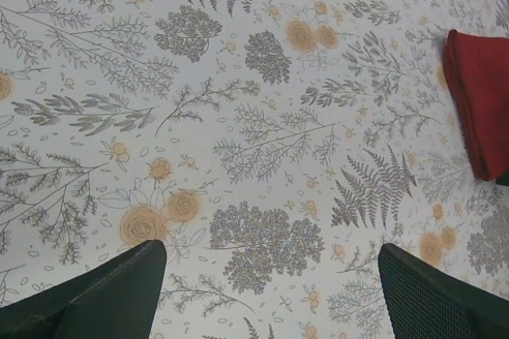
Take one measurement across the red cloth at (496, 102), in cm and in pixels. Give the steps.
Real size ≈ 21.5 cm
Edge pixels: (488, 38), (506, 170)
Size in pixels = √((506 - 488)² + (170 - 38)²) = 133 px
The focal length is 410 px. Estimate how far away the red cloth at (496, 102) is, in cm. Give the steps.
Depth = focal length · real size / size in pixels = 410 · 21.5 / 133 = 66.3 cm
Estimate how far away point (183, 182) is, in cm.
37.3
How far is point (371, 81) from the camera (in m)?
0.52
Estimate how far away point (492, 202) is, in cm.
61.5
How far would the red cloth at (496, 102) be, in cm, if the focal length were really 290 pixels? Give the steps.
Depth = focal length · real size / size in pixels = 290 · 21.5 / 133 = 46.9 cm
